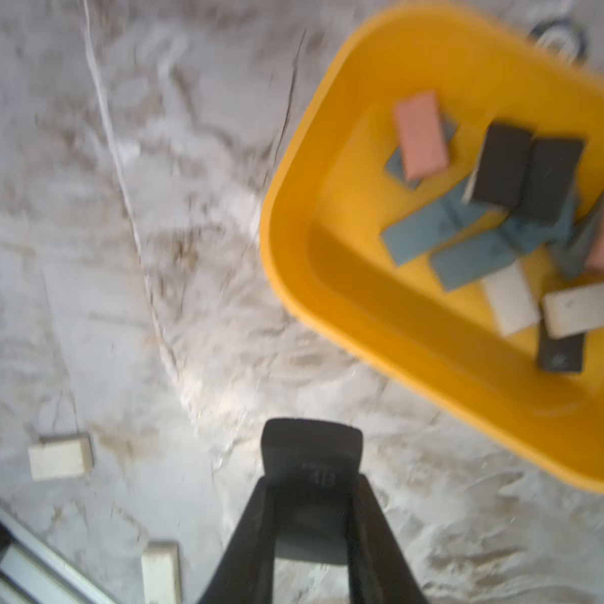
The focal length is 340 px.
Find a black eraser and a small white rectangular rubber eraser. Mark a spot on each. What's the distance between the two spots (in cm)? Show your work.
Black eraser: at (556, 152), depth ≈ 19.0 cm
Small white rectangular rubber eraser: at (589, 307), depth ≈ 20.2 cm
Gap in the image plane ≈ 8.6 cm
Depth gap = 20.2 - 19.0 = 1.2 cm
Straight-line distance = √(gap in the image plane² + depth gap²) = √(8.6² + 1.2²) = 8.7 cm
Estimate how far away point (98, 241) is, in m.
0.256
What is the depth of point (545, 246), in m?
0.219
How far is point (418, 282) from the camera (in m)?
0.231
